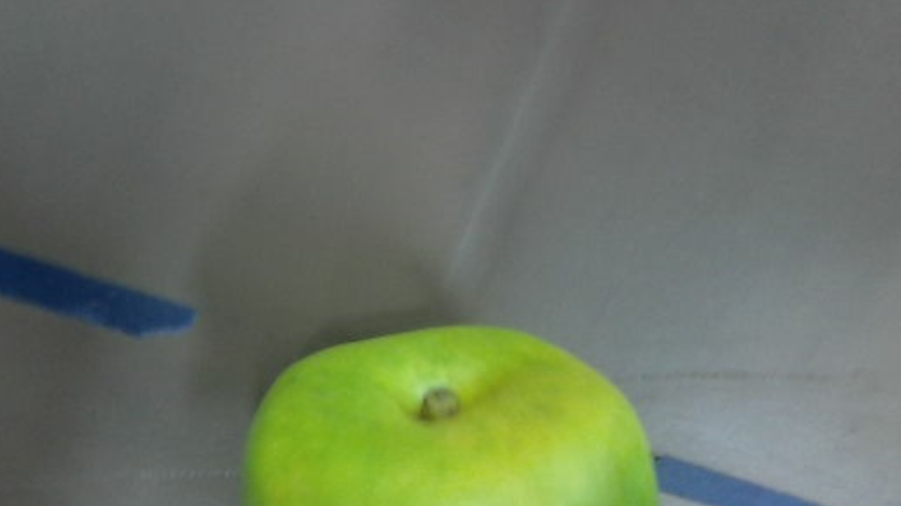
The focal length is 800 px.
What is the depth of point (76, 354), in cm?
17.6
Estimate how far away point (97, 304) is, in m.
0.173
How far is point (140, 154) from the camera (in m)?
0.167
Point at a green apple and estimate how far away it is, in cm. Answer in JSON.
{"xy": [453, 496], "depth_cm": 13.2}
